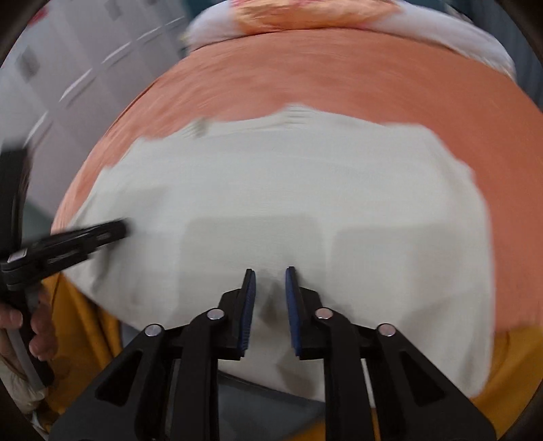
Is pixel x=339, y=270 or is pixel x=135, y=236 the farther one from the camera? Reply in plain English. Comparing pixel x=135, y=236 and pixel x=339, y=270, the more distant object is pixel x=135, y=236.
So how far away from us is pixel x=407, y=193 in this picture? A rough figure will do. Reply in plain English. Along the camera's viewing axis, pixel x=407, y=193 is 14 cm out.
please estimate depth for pixel x=304, y=336
A rough figure will do. Reply in plain English. From the viewpoint of this photo, pixel x=304, y=336 is 7 cm away.
How far from the camera would you say pixel x=383, y=126 is? A rough figure will do. Reply in plain English. Pixel x=383, y=126 has a depth from the camera of 18 cm.
